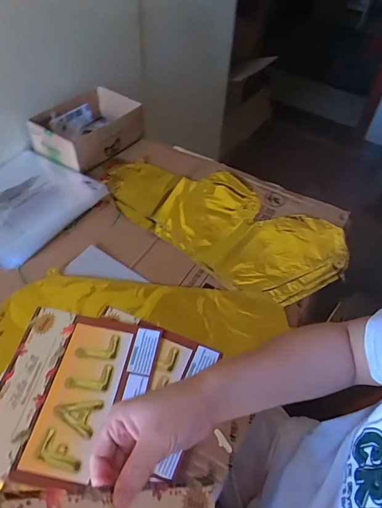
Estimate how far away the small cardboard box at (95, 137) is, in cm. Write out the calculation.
Opposite edges: (37, 153), (142, 105)
True span ≈ 22.6 cm
Apparent span = sqrt((142 - 37)^2 + (153 - 105)^2) = 115 px
Focal length ≈ 380 px
Depth = focal length * true span / apparent span = 380 * 22.6 / 115 = 74.7 cm
